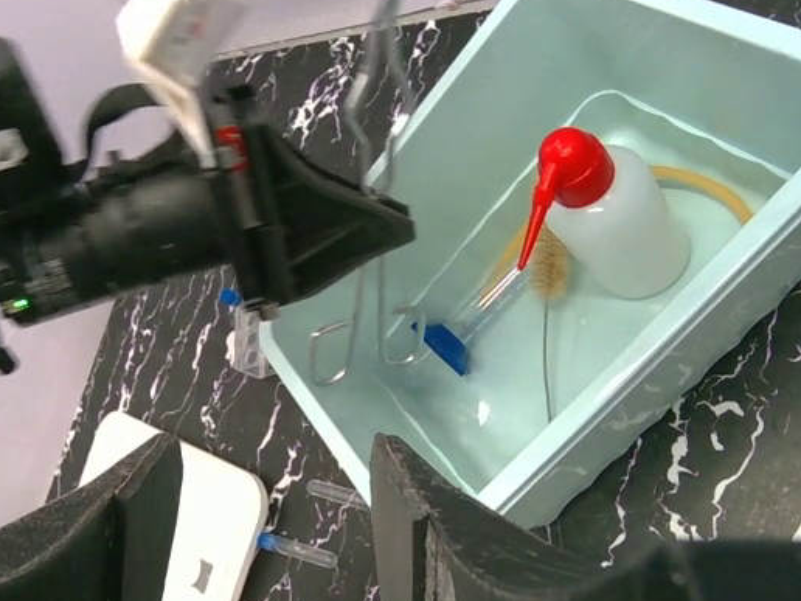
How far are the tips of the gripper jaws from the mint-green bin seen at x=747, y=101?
approx. 32.6 centimetres
